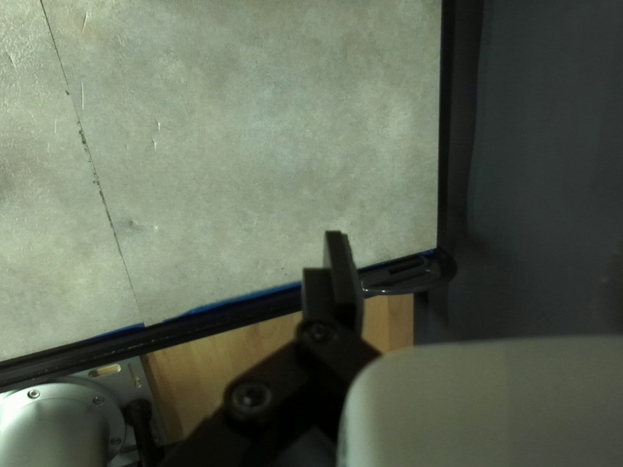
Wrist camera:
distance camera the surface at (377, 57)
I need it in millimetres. Approximately 393 millimetres
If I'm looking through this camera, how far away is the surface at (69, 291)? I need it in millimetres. Approximately 386 millimetres
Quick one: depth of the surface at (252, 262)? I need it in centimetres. Approximately 43.1 centimetres
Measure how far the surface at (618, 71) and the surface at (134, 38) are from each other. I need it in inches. Approximately 12.8 inches
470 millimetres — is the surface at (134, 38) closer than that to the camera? Yes
